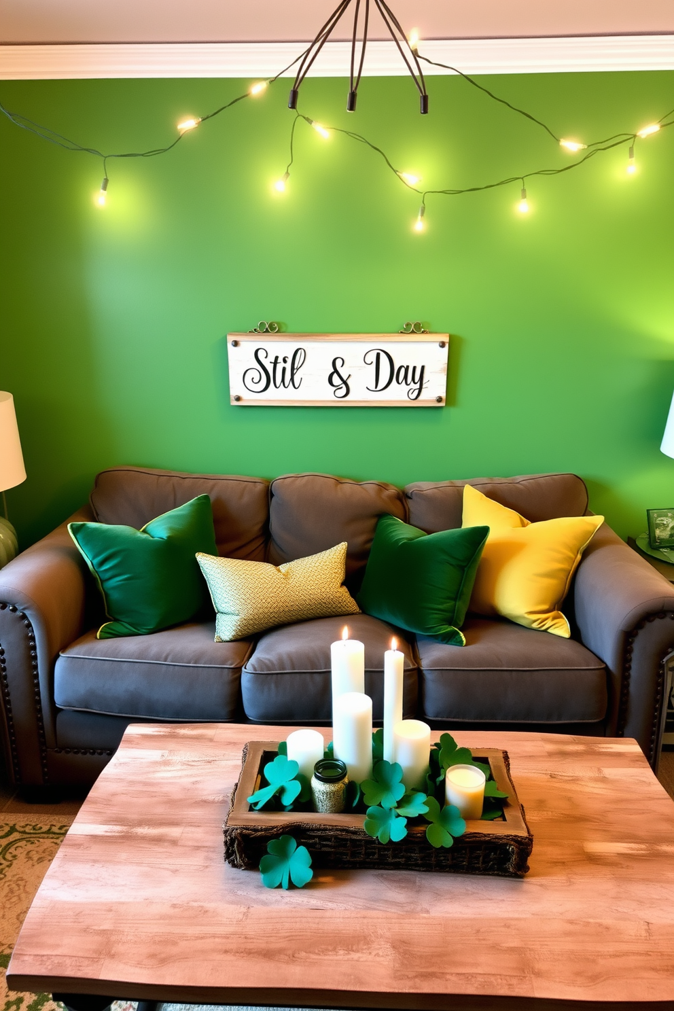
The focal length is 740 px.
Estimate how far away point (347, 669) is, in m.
1.49
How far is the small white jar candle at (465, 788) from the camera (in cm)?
144.2
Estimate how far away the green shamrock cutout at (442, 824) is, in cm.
138.9
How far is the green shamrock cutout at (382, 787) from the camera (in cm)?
145.2
